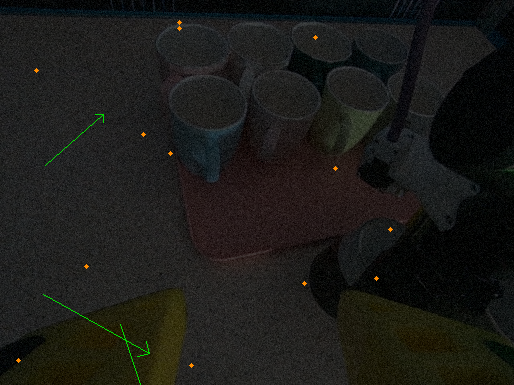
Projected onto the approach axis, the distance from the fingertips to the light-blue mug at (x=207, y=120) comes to 10.8 inches.
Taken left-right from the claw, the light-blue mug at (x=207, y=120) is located 2.4 inches to the left.
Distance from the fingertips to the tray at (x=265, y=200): 12.0 inches.
